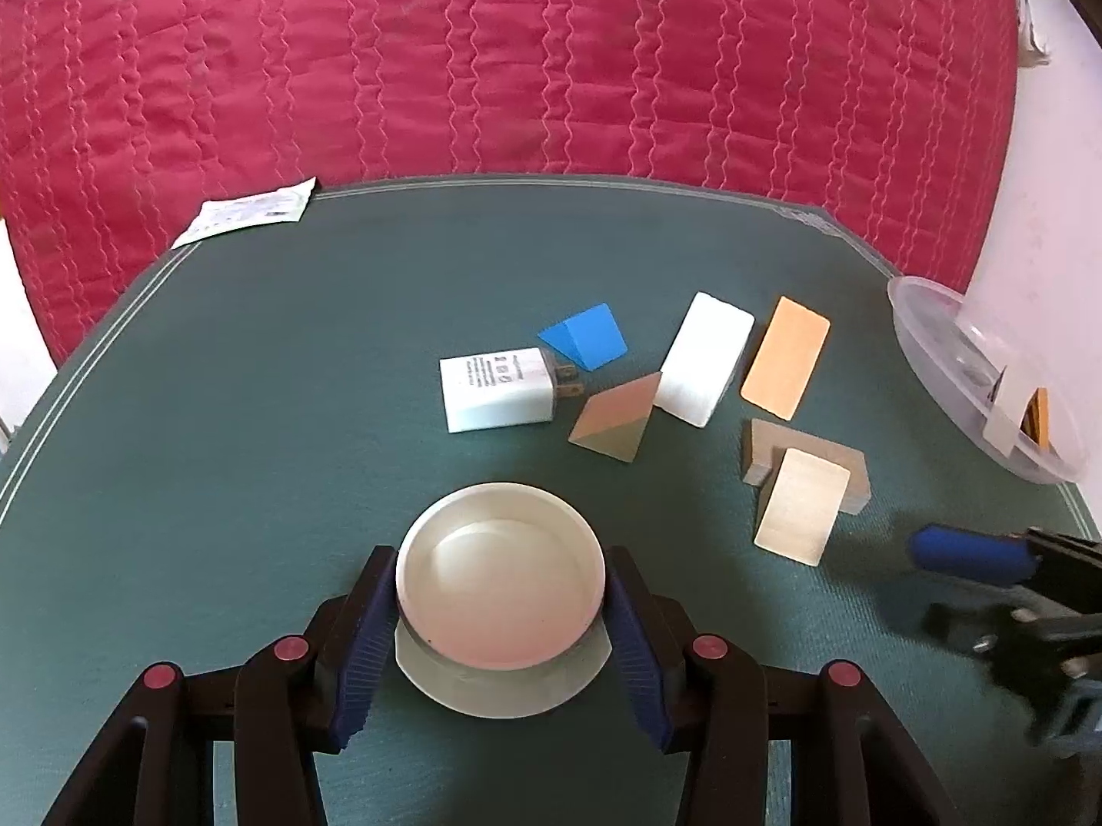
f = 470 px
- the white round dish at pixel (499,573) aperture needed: 49 millimetres.
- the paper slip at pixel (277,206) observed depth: 403 millimetres.
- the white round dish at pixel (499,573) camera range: 112 millimetres.
